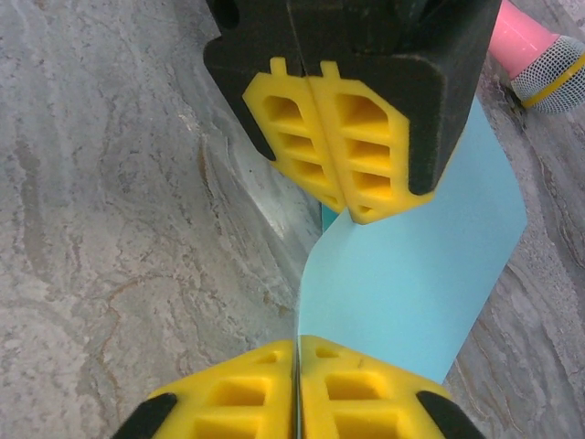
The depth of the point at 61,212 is 11.2 cm.
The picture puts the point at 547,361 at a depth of 19.0 cm.
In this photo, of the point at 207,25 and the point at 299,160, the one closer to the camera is the point at 299,160.
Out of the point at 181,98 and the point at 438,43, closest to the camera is the point at 438,43.
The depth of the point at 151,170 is 13.1 cm.
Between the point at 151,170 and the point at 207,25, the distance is 8.4 cm.
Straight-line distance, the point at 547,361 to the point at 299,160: 18.6 cm.
